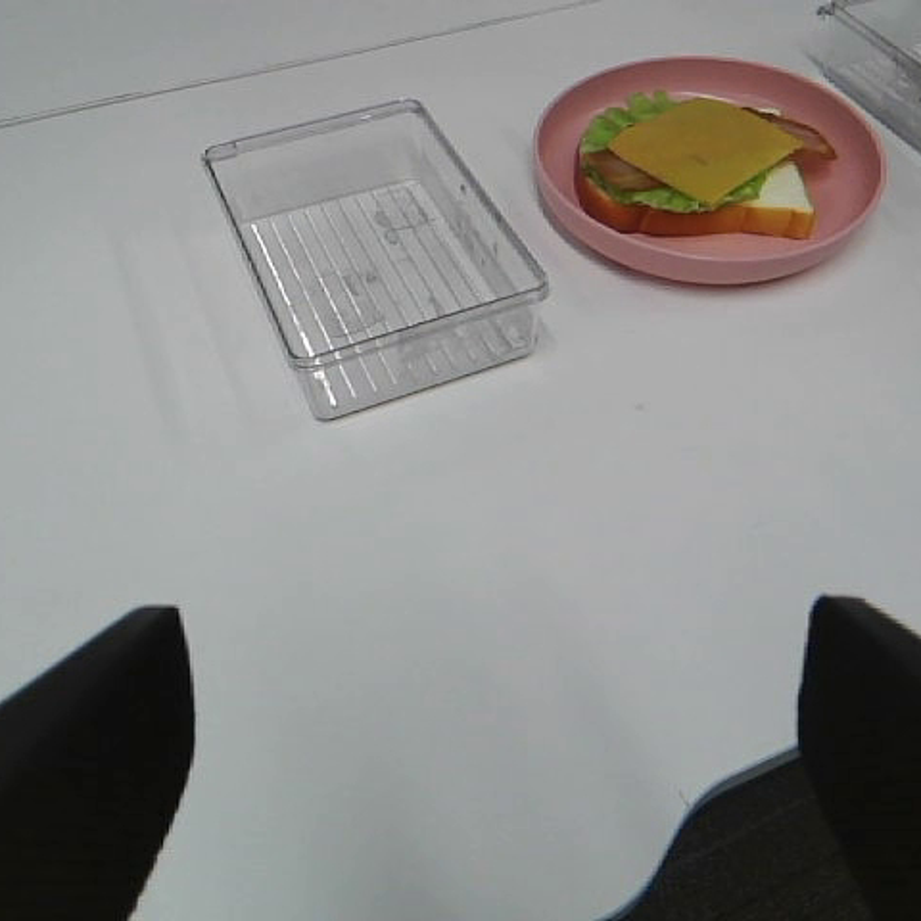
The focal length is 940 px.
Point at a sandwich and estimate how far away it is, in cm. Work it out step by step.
Position in the image: (670, 167)
Edge pixels: (580, 153), (803, 181)
Span in pixels = sqrt((803 - 580)^2 + (181 - 153)^2) = 225 px
Real span ≈ 13.2 cm
Distance from the camera = focal length * real span / span in pixels = 940 * 13.2 / 225 = 55.1 cm
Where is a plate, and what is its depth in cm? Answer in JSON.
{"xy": [845, 187], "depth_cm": 57.2}
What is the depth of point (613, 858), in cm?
33.7
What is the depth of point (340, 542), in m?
0.425
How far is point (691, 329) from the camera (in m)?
0.515
